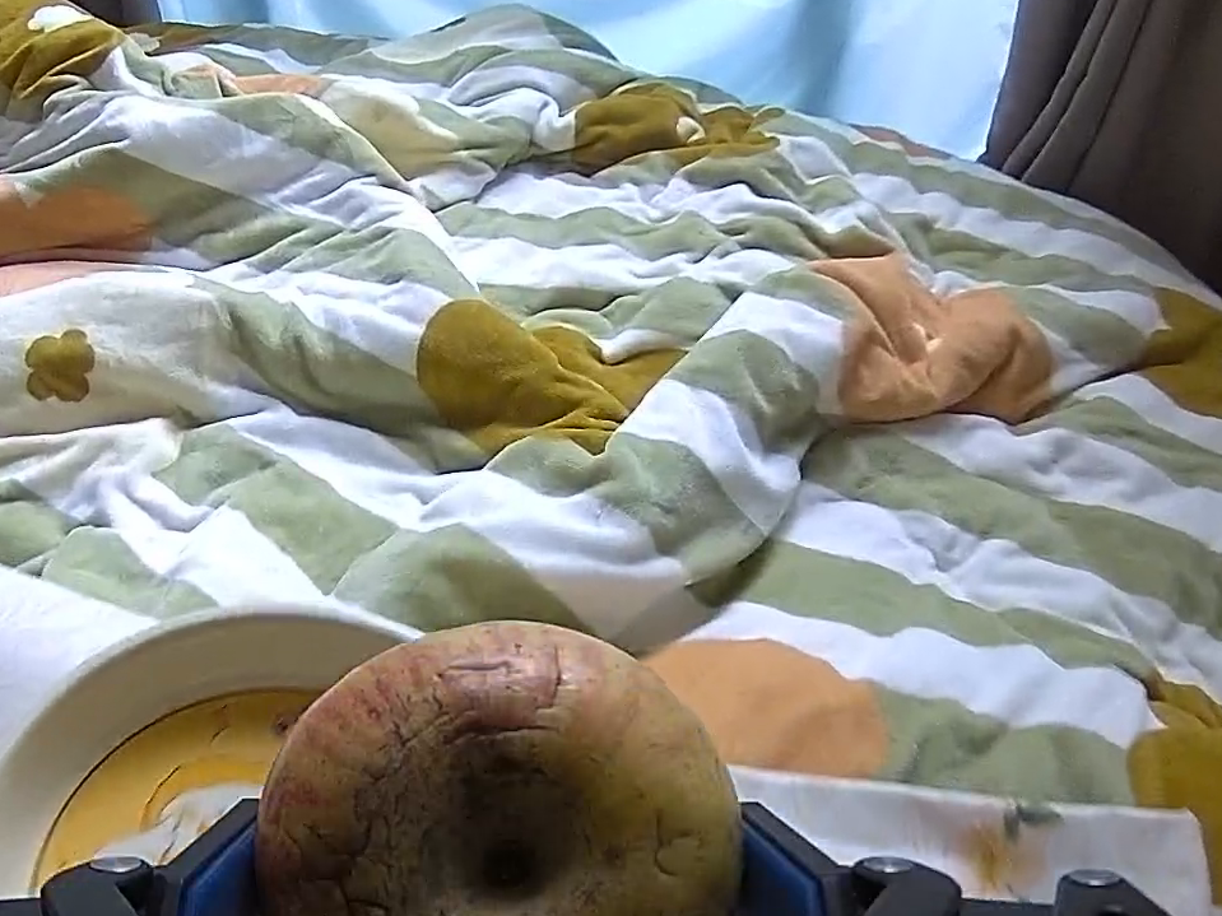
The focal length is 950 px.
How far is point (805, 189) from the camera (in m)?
0.861
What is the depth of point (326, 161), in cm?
80.9
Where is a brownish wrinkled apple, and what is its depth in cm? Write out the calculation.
Pixel: (498, 851)
Opposite edges: (256, 847), (739, 847)
Apparent size = 739 − 256 = 483 px
True size ≈ 6.0 cm
Depth = focal length × true size / apparent size = 950 × 6.0 / 483 = 11.8 cm
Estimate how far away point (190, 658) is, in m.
0.313
